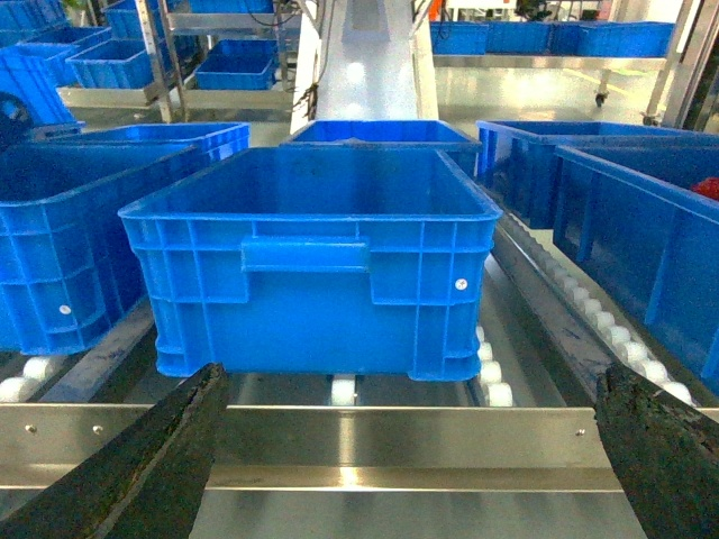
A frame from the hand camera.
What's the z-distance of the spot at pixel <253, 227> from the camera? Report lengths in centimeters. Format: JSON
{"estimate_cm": 35.9}

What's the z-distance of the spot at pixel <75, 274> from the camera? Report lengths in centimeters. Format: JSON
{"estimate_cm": 44.7}

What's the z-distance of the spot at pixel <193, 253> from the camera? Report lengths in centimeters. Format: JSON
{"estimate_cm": 37.4}

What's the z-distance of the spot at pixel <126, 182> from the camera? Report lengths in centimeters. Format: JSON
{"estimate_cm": 52.9}

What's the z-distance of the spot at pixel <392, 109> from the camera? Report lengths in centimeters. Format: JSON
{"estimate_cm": 148.5}

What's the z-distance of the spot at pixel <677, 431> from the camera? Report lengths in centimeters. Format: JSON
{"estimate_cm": 7.8}

